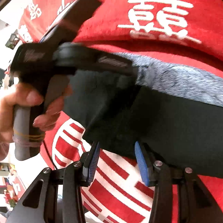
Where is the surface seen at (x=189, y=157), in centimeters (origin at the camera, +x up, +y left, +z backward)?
(-5.6, -9.8, -9.7)

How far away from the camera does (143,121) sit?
0.146m

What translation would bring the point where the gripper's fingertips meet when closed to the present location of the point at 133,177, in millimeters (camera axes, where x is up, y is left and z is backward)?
(-68, -28, -21)

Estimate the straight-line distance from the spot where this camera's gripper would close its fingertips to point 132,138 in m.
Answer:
0.029

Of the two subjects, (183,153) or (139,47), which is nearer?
(183,153)

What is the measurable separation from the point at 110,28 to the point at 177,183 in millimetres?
352

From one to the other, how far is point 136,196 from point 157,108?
0.150 metres

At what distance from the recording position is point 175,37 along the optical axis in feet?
0.516

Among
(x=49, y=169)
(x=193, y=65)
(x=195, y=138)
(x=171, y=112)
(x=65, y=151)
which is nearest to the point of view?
(x=49, y=169)

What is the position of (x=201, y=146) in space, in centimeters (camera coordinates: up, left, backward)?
(-4.3, -11.5, -9.3)

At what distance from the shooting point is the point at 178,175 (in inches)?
2.29

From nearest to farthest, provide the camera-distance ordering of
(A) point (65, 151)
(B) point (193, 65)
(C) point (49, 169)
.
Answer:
(C) point (49, 169), (B) point (193, 65), (A) point (65, 151)

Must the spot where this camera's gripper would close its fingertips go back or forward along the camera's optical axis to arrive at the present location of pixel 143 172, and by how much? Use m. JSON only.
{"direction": "back", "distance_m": 0.054}

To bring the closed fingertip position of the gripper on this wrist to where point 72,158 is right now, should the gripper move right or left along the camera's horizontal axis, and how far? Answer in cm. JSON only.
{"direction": "left", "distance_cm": 10.6}

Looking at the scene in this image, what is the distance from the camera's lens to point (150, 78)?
6.30 inches

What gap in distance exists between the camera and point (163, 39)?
0.183 m

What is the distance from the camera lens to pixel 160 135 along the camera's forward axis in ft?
0.414

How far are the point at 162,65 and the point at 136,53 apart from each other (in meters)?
0.143

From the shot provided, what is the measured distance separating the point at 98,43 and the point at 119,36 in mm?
119

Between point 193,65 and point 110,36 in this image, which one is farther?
point 110,36

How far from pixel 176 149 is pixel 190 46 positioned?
0.738 ft

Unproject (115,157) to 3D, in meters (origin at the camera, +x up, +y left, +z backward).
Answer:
(-0.081, -0.006, -0.174)

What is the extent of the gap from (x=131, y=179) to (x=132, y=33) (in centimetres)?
32.7

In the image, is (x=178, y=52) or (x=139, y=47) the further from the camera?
(x=139, y=47)

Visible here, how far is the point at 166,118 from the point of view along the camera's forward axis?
131 mm

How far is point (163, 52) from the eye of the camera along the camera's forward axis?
8.65 inches

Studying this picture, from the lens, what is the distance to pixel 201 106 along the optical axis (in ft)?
0.362
